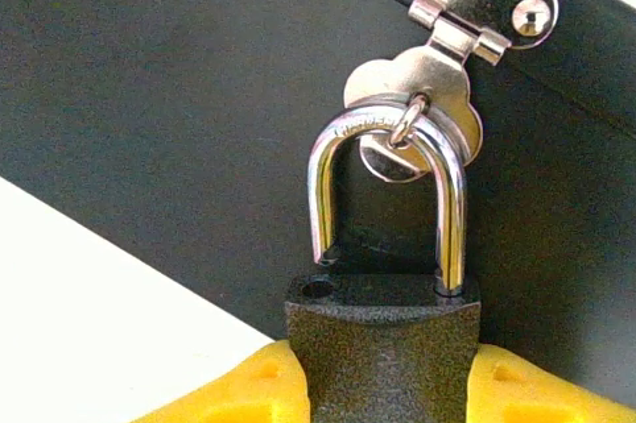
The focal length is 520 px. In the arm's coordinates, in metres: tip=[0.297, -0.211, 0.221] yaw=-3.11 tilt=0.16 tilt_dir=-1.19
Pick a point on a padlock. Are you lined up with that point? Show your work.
Padlock: pixel (383, 343)
Where the gripper would land: (389, 379)
Gap right in the picture ≈ -0.001 m
Gap up in the picture ≈ 0.014 m
Picture right, in the arm's axes = (cos(yaw), sin(yaw)) = (cos(-3.11), sin(-3.11)) = (-1.000, -0.032)
Picture up, in the arm's axes = (-sin(yaw), cos(yaw)) = (0.032, -1.000)
Move = gap right · picture right + gap up · picture up = -0.001 · (-1.000, -0.032) + 0.014 · (0.032, -1.000) = (0.001, -0.014) m
Goal = tip + move = (0.297, -0.211) + (0.001, -0.014) = (0.298, -0.225) m
Length of the move = √(0.001² + (-0.014)²) = 0.014 m
Lined up (within 0.02 m)? 0.014 < 0.02, so yes
